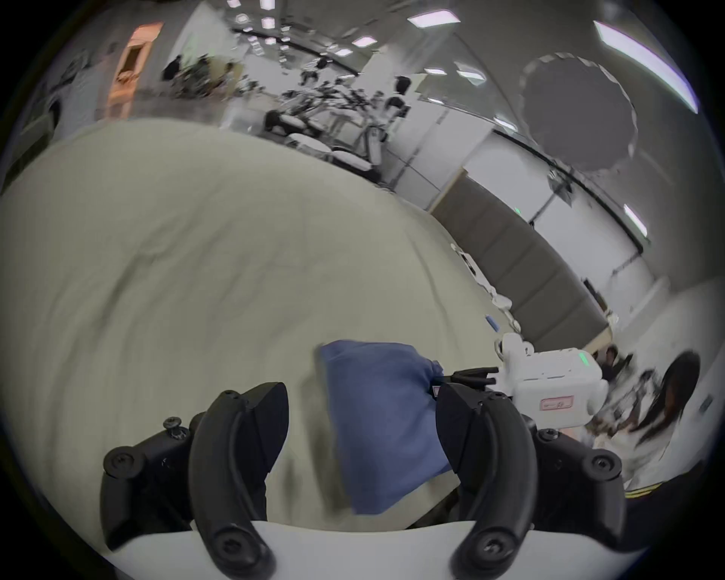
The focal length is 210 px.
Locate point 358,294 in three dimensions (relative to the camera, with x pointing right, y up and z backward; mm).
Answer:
(-6, -5, -337)

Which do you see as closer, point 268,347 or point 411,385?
point 268,347

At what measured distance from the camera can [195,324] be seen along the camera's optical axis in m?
0.164

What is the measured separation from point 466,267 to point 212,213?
35.66 inches

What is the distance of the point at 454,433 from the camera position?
7.8 cm

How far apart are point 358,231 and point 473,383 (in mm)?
403

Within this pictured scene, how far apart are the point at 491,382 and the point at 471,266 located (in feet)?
2.556

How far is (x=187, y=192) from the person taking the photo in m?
0.265

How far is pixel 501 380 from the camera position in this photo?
0.209 meters

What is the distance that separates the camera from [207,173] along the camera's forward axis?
0.332m

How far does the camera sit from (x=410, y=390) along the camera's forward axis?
0.752 ft

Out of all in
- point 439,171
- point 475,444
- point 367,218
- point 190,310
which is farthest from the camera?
point 439,171

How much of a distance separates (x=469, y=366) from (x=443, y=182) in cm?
281.5

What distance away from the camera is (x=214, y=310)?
186mm

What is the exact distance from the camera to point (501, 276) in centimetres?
87.3

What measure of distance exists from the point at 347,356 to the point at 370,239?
0.343 metres

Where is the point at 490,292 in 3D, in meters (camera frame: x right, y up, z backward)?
(0.552, -0.006, -0.823)

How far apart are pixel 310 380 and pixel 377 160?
9.116ft

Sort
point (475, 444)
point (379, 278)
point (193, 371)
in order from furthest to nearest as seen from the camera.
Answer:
point (379, 278) > point (193, 371) > point (475, 444)

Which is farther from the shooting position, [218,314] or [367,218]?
[367,218]

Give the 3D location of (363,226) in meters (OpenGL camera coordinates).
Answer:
(0.000, 0.167, -0.537)

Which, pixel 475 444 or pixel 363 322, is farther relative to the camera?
pixel 363 322

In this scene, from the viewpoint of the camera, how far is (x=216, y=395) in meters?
0.137
